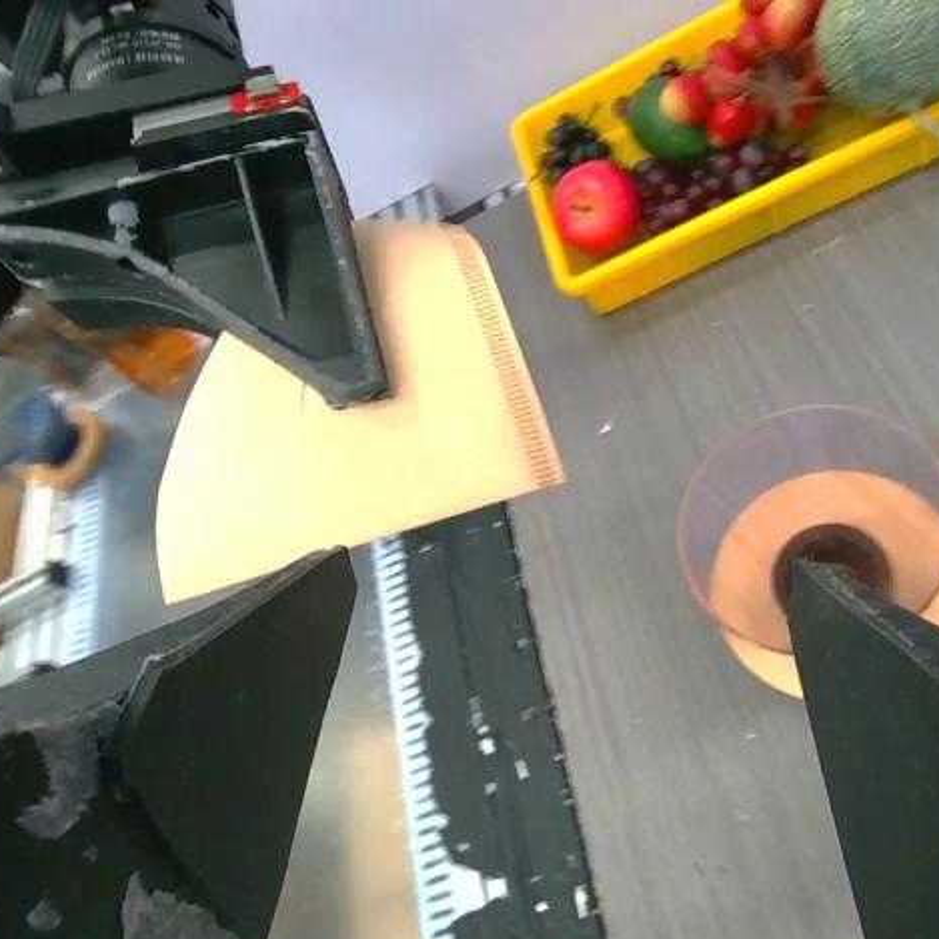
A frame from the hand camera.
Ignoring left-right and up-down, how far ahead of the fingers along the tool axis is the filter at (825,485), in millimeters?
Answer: 179 millimeters
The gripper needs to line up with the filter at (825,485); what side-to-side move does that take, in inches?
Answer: Right by 5.1 inches
